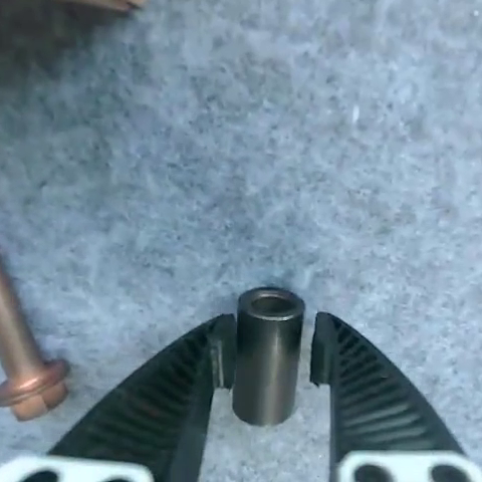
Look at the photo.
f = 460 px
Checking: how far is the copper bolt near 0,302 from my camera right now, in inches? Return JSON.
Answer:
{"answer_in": 4.7}
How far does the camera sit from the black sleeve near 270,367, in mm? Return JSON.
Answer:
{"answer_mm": 109}
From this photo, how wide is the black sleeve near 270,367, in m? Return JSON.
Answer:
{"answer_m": 0.015}
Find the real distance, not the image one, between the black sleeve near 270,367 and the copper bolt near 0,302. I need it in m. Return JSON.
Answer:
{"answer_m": 0.072}
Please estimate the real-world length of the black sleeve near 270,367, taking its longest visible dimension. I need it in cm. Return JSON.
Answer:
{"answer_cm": 3.5}
